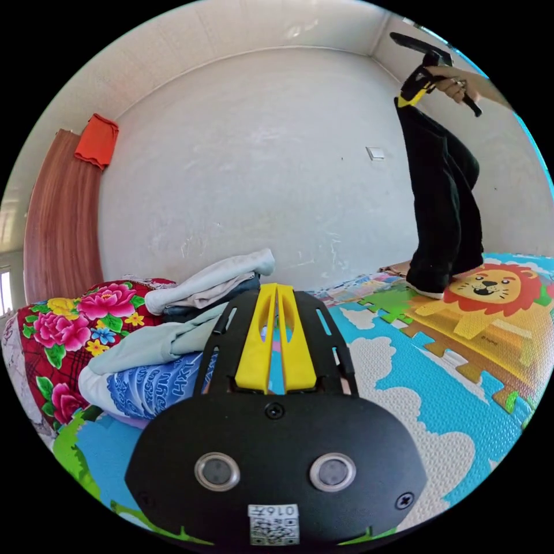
In this photo, does the surface at column 365, row 318 lie less than 80cm from the point the shot was taken from? Write 1 for yes and 0 for no.
1

How far does the surface at column 397, row 229 lie from the point of view of this shot, in centimetres? Round it. Tell me briefly.
The camera is 81cm from the surface at column 397, row 229.

Find the play mat. Give the pixel, then the depth in centimetres. (Use "missing" if it's out of view.)
column 404, row 369, 18cm

